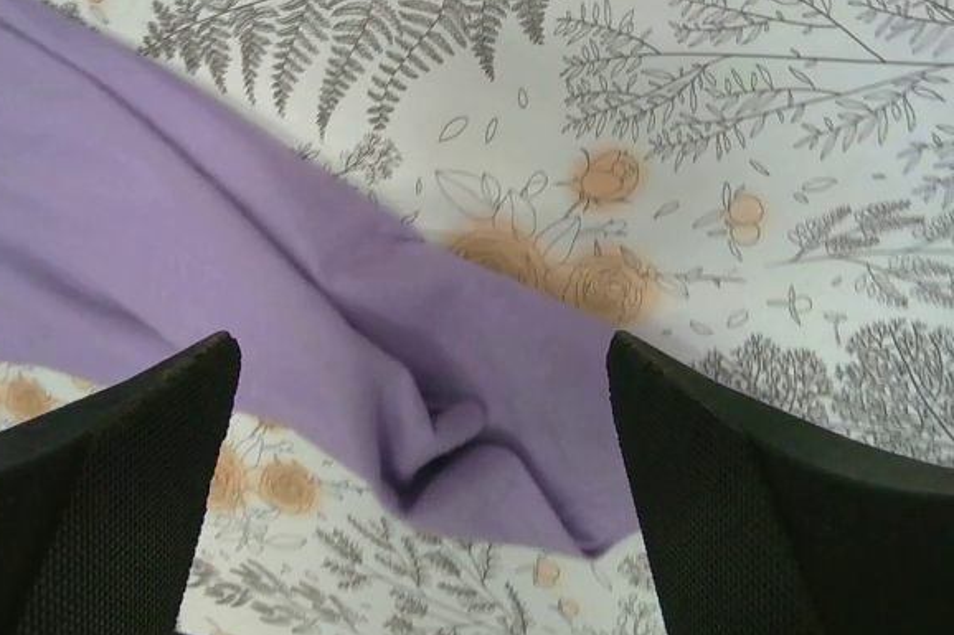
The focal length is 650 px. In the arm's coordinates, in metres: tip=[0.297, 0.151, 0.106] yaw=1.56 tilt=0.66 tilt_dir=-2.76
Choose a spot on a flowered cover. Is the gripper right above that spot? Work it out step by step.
Flowered cover: pixel (651, 83)
Going straight down, the gripper lands at: (498, 250)
Error right in the image ≈ 0.048 m
Error up in the image ≈ 0.059 m
Image right, in the arm's axes = (cos(yaw), sin(yaw)) = (cos(1.56), sin(1.56)) = (0.011, 1.000)
Image up, in the arm's axes = (-sin(yaw), cos(yaw)) = (-1.000, 0.011)
Move = error right × image right + error up × image up = 0.048 × (0.011, 1.000) + 0.059 × (-1.000, 0.011) = (-0.058, 0.049) m
Target = tip + move = (0.297, 0.151) + (-0.058, 0.049) = (0.239, 0.200) m
Length of the move = √((-0.058)² + 0.049²) = 0.076 m
Lined up (within 0.02 m)? 0.076 ≥ 0.02, so no
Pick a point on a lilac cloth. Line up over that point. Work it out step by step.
Lilac cloth: pixel (98, 218)
Going straight down, the gripper lands at: (498, 250)
Error right in the image ≈ -0.173 m
Error up in the image ≈ 0.003 m
Image right, in the arm's axes = (cos(yaw), sin(yaw)) = (cos(1.56), sin(1.56)) = (0.011, 1.000)
Image up, in the arm's axes = (-sin(yaw), cos(yaw)) = (-1.000, 0.011)
Move = error right × image right + error up × image up = -0.173 × (0.011, 1.000) + 0.003 × (-1.000, 0.011) = (-0.005, -0.173) m
Target = tip + move = (0.297, 0.151) + (-0.005, -0.173) = (0.292, -0.022) m
Length of the move = √((-0.005)² + (-0.173)²) = 0.173 m
Lined up already (within 0.02 m)? 0.173 ≥ 0.02, so no
